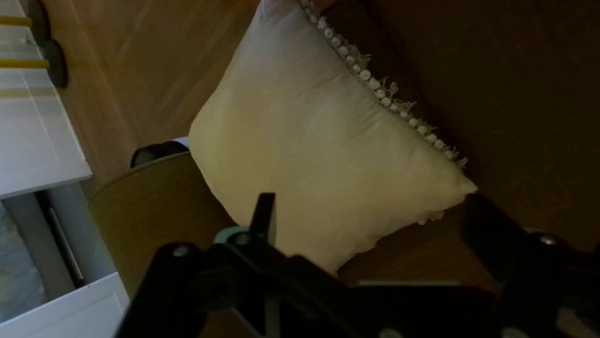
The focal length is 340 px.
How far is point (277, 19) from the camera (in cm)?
56.9
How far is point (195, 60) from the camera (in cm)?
155.3
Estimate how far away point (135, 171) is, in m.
0.857
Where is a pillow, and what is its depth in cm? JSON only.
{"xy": [319, 136], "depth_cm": 52.2}
